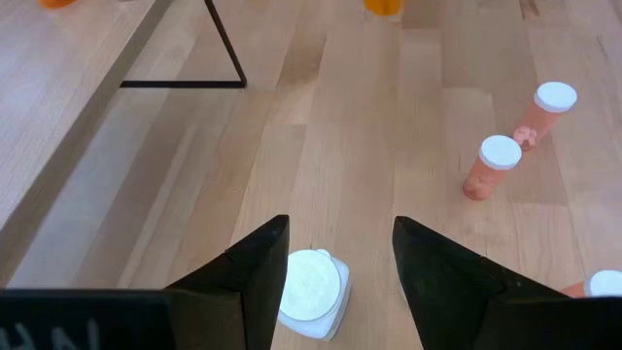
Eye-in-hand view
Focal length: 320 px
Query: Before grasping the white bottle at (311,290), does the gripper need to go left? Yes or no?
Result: yes
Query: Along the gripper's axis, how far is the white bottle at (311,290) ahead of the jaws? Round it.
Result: 5 centimetres
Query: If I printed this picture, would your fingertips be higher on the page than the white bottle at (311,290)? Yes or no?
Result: yes
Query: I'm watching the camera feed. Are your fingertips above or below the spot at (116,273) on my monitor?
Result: above
